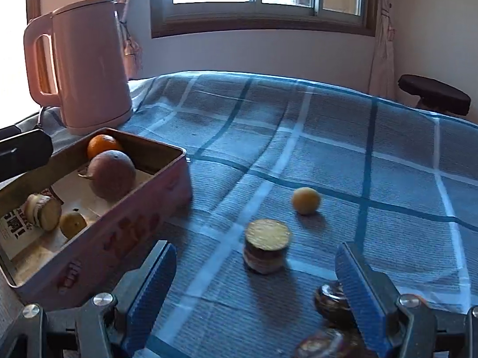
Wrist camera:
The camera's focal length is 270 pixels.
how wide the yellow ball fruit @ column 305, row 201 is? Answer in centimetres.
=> I'd estimate 2.7 centimetres.
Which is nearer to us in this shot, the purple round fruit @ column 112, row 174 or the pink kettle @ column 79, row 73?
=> The purple round fruit is the nearer one.
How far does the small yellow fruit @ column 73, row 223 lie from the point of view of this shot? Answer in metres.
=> The depth is 0.199 metres.
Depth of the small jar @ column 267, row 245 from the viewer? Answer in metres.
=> Maybe 0.183 metres.
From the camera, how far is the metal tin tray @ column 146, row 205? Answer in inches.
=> The camera is 8.3 inches from the metal tin tray @ column 146, row 205.
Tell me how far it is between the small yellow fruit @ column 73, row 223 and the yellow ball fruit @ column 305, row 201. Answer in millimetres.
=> They're about 214 millimetres apart.
